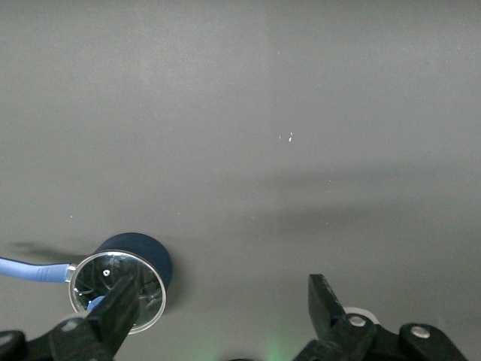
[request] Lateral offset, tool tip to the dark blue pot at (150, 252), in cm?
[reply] 16.3 centimetres left, roughly.
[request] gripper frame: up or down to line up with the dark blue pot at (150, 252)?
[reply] It's down in the gripper's frame.
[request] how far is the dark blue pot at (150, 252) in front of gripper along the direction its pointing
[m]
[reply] 0.374 metres or so.
